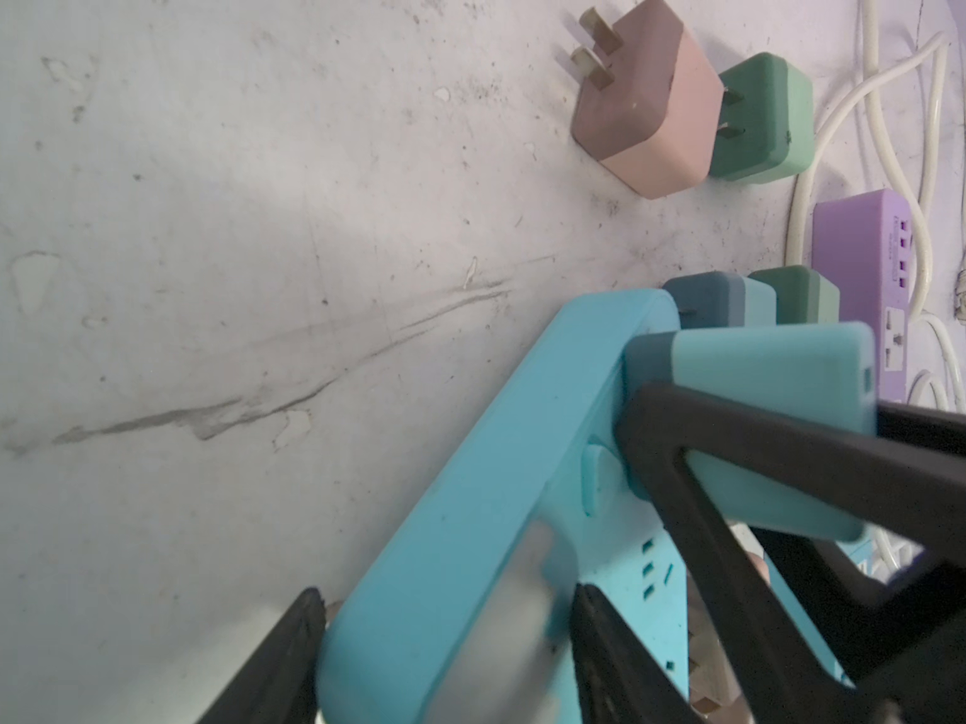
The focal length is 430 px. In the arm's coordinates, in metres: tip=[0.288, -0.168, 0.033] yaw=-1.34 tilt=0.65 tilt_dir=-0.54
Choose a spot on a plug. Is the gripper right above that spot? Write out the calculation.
Plug: pixel (647, 108)
Spot straight below the gripper: (450, 617)
Offset right in the image ~ 0.074 m
Offset up in the image ~ 0.127 m
Image right, in the arm's axes = (cos(yaw), sin(yaw)) = (cos(-1.34), sin(-1.34)) = (0.229, -0.973)
Image up, in the arm's axes = (-sin(yaw), cos(yaw)) = (0.973, 0.229)
Move = offset right * image right + offset up * image up = 0.074 * (0.229, -0.973) + 0.127 * (0.973, 0.229) = (0.141, -0.043) m
New position = tip + move = (0.288, -0.168) + (0.141, -0.043) = (0.429, -0.211) m
Distance to move = sqrt(0.141**2 + (-0.043)**2) = 0.147 m
Lined up (within 0.02 m)? 0.147 >= 0.02, so no
